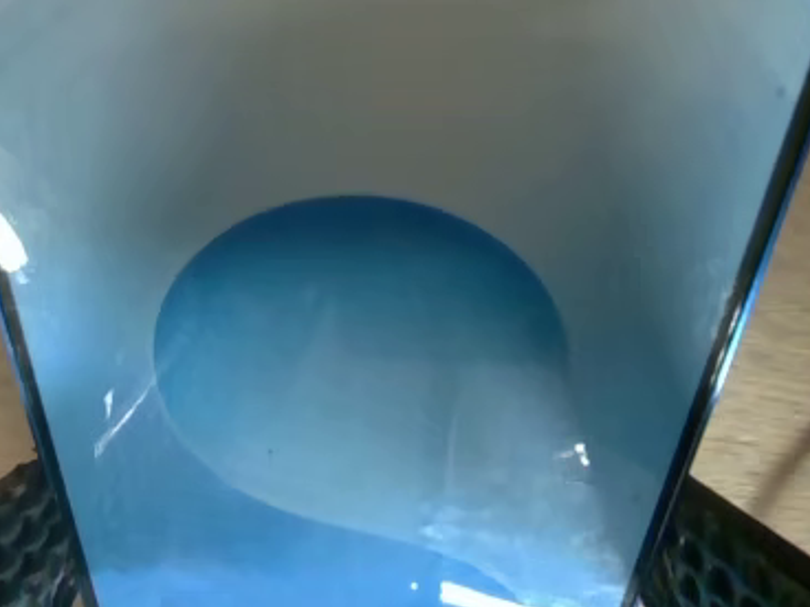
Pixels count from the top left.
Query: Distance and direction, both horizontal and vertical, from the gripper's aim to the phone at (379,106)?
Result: 0.001 meters right, then 0.057 meters up.
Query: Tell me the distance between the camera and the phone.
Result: 0.061 meters.
